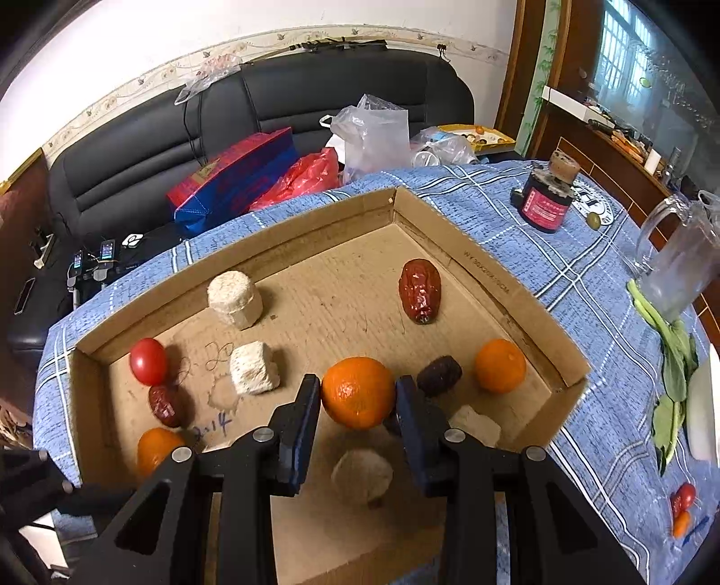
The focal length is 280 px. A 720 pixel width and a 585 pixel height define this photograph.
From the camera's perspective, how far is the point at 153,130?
1.895 feet

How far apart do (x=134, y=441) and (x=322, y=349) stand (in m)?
0.149

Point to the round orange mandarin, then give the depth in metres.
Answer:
(357,391), 0.106 metres

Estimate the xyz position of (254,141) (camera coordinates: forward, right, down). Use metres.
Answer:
(0.568, -0.256, -0.427)

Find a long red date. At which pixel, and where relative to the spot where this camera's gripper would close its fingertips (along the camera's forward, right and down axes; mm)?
[419,290], offset (39, 38, -49)

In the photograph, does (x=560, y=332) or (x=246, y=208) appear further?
(x=246, y=208)

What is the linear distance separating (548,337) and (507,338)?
0.033 metres

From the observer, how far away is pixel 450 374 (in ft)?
0.469

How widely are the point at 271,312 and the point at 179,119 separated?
2.998 ft

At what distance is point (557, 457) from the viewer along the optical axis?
0.126 metres

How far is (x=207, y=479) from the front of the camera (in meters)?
0.062

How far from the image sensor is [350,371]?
4.41 inches

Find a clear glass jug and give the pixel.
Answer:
[679,266]

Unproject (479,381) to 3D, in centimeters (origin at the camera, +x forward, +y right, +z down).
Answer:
(15.0, 7.4, 4.3)

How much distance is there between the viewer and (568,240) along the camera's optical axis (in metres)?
0.240

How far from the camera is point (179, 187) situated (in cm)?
59.0

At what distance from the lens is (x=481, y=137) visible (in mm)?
822

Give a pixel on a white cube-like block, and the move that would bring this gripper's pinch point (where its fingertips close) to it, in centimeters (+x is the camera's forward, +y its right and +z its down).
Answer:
(252, 368), offset (0.1, -5.3, -0.7)

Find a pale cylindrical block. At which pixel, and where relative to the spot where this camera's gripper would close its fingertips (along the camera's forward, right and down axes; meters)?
(234,299), offset (0.023, -0.073, -0.043)

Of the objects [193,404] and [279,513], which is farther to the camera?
[193,404]

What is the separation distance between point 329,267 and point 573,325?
0.210 meters

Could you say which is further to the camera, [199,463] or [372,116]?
[372,116]

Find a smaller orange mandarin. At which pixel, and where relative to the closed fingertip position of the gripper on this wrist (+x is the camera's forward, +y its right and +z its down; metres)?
(500, 366), offset (0.009, 0.080, -0.005)
